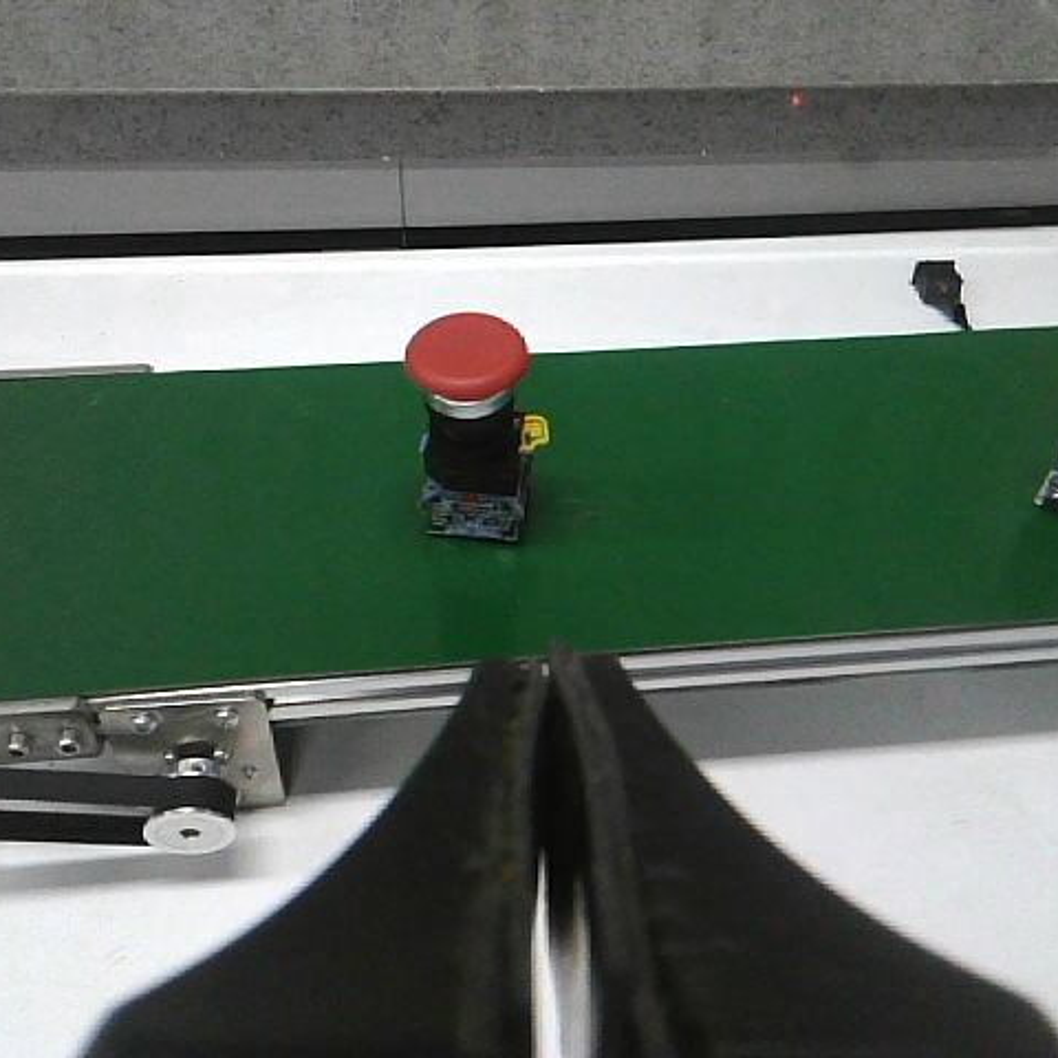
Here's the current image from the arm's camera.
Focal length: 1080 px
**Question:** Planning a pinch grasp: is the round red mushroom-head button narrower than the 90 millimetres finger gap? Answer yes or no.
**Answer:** yes

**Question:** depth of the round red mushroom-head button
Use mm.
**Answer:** about 328 millimetres

